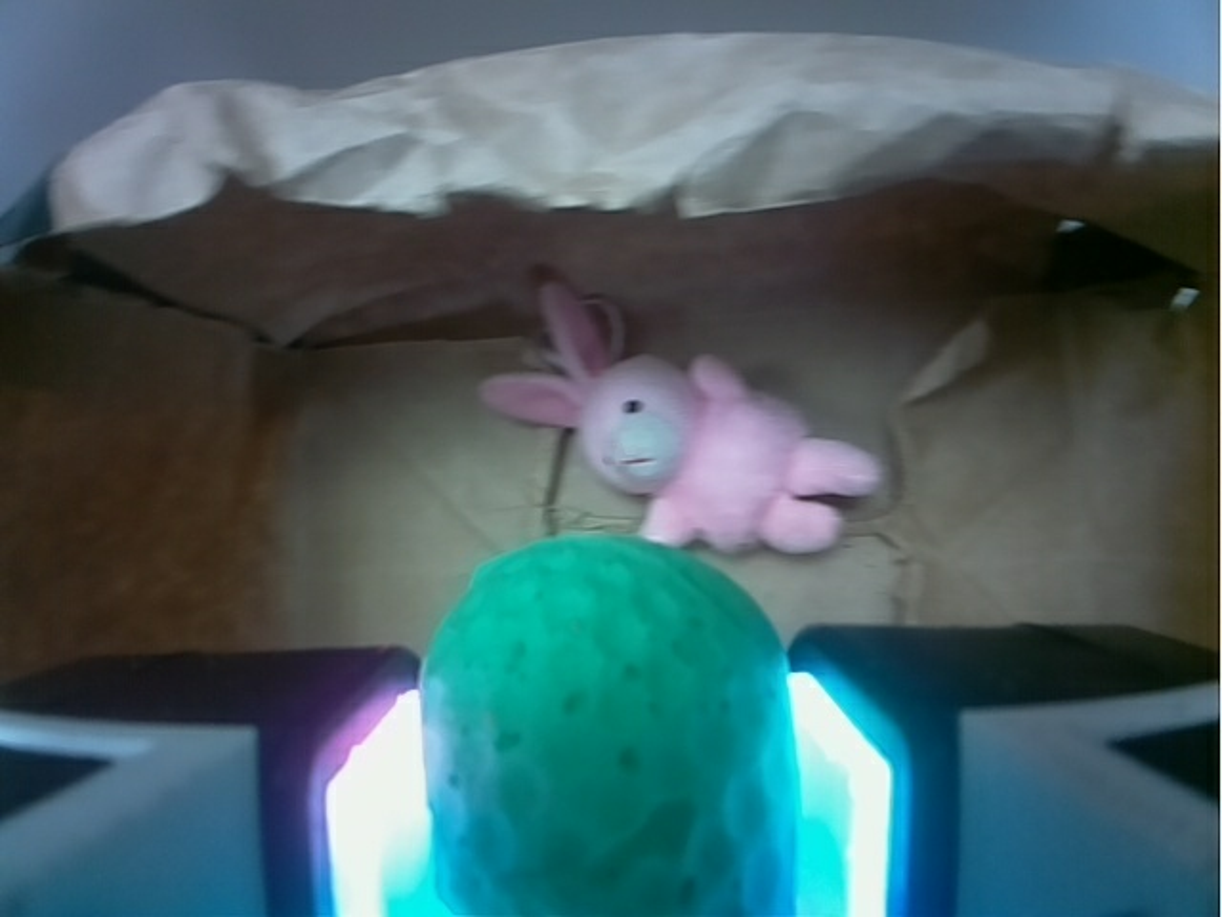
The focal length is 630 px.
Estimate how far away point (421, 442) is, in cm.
21.0
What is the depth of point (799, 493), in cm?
16.6
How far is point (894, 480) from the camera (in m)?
0.180
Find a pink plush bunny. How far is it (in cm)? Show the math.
Pixel: (722, 453)
Edges: (566, 375), (832, 544)
Size in pixels = sqrt((832 - 566)^2 + (544 - 375)^2) = 315 px
True size: about 8.7 cm
Depth = focal length * true size / size in pixels = 630 * 8.7 / 315 = 17.4 cm
